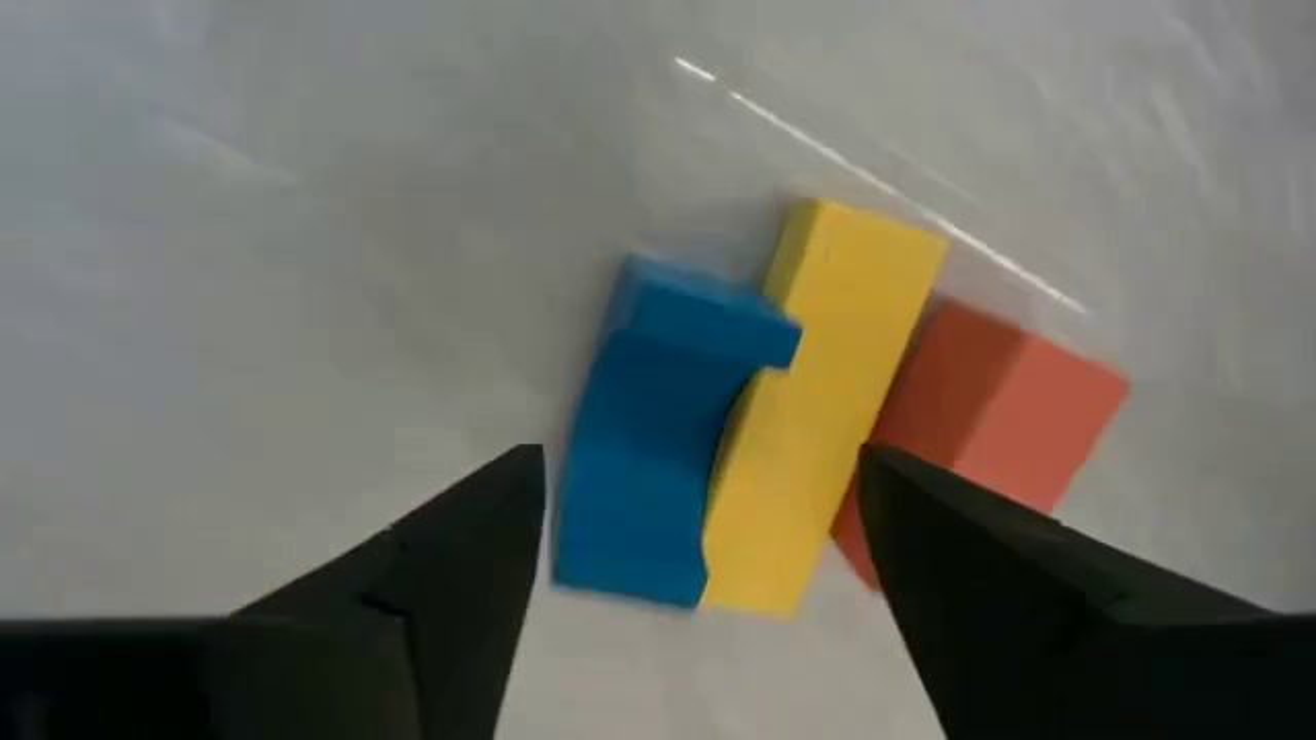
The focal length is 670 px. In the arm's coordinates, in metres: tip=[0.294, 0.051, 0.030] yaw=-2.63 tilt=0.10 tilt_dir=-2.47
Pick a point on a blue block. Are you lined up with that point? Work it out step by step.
Blue block: at (696, 329)
Where the gripper would land: (695, 418)
Gap right in the image ≈ -0.001 m
Gap up in the image ≈ 0.019 m
Image right, in the arm's axes = (cos(yaw), sin(yaw)) = (cos(-2.63), sin(-2.63)) = (-0.872, -0.490)
Image up, in the arm's axes = (-sin(yaw), cos(yaw)) = (0.490, -0.872)
Move = gap right × image right + gap up × image up = -0.001 × (-0.872, -0.490) + 0.019 × (0.490, -0.872) = (0.010, -0.016) m
New position = tip + move = (0.294, 0.051) + (0.010, -0.016) = (0.304, 0.035) m
Distance to move = √(0.010² + (-0.016)²) = 0.019 m
Lined up (within 0.02 m)? 0.019 < 0.02, so yes
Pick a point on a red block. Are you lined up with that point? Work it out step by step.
Red block: at (1002, 403)
Where the gripper would land: (695, 418)
Gap right in the image ≈ 0.057 m
Gap up in the image ≈ 0.005 m
Image right, in the arm's axes = (cos(yaw), sin(yaw)) = (cos(-2.63), sin(-2.63)) = (-0.872, -0.490)
Image up, in the arm's axes = (-sin(yaw), cos(yaw)) = (0.490, -0.872)
Move = gap right × image right + gap up × image up = 0.057 × (-0.872, -0.490) + 0.005 × (0.490, -0.872) = (-0.047, -0.032) m
New position = tip + move = (0.294, 0.051) + (-0.047, -0.032) = (0.247, 0.019) m
Distance to move = √((-0.047)² + (-0.032)²) = 0.057 m
Lined up (within 0.02 m)? 0.057 ≥ 0.02, so no
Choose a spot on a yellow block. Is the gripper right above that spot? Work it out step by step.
Yellow block: at (852, 274)
Where the gripper would land: (695, 418)
Gap right in the image ≈ 0.029 m
Gap up in the image ≈ 0.029 m
Image right, in the arm's axes = (cos(yaw), sin(yaw)) = (cos(-2.63), sin(-2.63)) = (-0.872, -0.490)
Image up, in the arm's axes = (-sin(yaw), cos(yaw)) = (0.490, -0.872)
Move = gap right × image right + gap up × image up = 0.029 × (-0.872, -0.490) + 0.029 × (0.490, -0.872) = (-0.011, -0.039) m
New position = tip + move = (0.294, 0.051) + (-0.011, -0.039) = (0.283, 0.012) m
Distance to move = √((-0.011)² + (-0.039)²) = 0.041 m
Lined up (within 0.02 m)? 0.041 ≥ 0.02, so no
